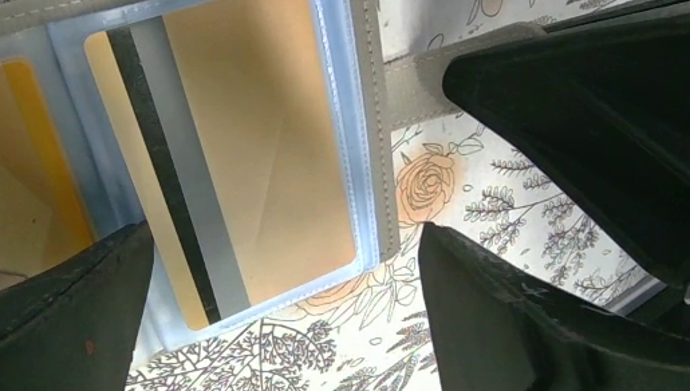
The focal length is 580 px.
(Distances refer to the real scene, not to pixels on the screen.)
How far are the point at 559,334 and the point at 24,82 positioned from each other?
4.45 inches

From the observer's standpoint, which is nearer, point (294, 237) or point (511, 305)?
point (511, 305)

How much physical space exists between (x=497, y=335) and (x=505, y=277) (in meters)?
0.013

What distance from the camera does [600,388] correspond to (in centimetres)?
6.7

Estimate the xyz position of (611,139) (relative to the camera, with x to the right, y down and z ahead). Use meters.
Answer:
(0.067, -0.014, 0.150)

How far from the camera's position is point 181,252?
0.488 feet

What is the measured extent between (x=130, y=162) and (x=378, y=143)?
0.078m

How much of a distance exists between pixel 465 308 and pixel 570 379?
4.2cm

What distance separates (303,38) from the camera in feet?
0.472

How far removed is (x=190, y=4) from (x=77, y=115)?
0.036m

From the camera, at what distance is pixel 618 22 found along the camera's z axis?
13.8 centimetres

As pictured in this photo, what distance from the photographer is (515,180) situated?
0.227 meters

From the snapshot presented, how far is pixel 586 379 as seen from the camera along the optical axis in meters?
0.069

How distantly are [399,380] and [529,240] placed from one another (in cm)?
7.8

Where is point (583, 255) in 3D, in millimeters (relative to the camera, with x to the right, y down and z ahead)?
(107, 27, 271)

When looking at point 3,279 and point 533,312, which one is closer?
point 533,312

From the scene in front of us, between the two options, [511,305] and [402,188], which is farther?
[402,188]

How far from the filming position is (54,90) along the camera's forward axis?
122 millimetres

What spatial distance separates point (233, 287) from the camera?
161 mm

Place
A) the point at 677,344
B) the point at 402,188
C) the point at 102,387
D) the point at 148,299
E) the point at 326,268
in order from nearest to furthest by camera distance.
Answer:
the point at 677,344 → the point at 102,387 → the point at 148,299 → the point at 326,268 → the point at 402,188

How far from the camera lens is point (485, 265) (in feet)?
0.370

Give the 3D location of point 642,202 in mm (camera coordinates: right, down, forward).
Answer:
(75, 2, 152)

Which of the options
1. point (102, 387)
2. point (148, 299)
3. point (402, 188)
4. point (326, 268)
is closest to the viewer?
point (102, 387)
